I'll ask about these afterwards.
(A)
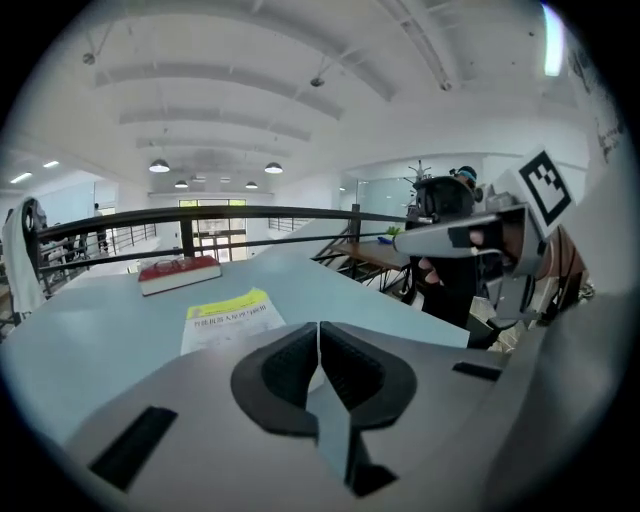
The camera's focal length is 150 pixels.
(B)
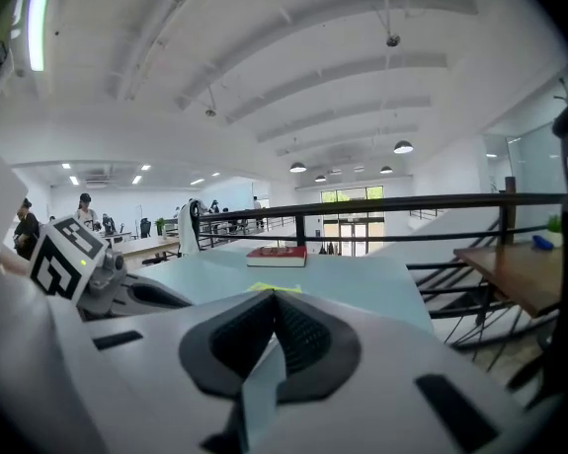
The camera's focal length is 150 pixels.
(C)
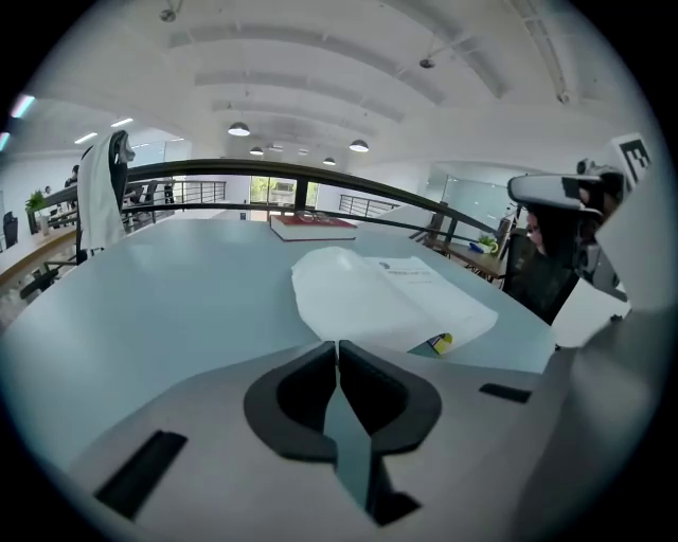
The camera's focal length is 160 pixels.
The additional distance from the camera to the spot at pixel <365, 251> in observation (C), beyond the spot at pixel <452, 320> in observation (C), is 0.3 m.
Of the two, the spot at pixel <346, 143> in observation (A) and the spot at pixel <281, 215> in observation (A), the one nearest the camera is the spot at pixel <281, 215> in observation (A).
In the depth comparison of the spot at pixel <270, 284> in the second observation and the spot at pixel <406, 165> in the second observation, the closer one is the spot at pixel <270, 284> in the second observation.
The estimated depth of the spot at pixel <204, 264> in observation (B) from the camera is 0.8 m.
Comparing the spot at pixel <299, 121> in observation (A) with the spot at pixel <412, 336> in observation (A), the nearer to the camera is the spot at pixel <412, 336> in observation (A).
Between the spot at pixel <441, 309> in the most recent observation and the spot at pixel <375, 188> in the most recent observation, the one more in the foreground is the spot at pixel <441, 309> in the most recent observation.
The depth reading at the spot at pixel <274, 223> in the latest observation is 0.5 m.
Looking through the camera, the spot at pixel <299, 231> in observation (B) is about 1.0 m away.
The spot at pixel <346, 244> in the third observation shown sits 0.5 m from the camera.
